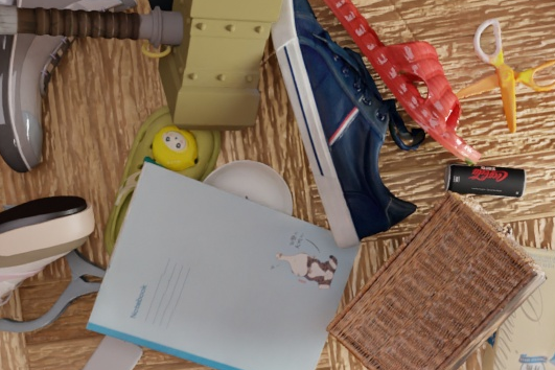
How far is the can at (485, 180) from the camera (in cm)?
101.7
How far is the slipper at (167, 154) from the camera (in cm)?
101.2
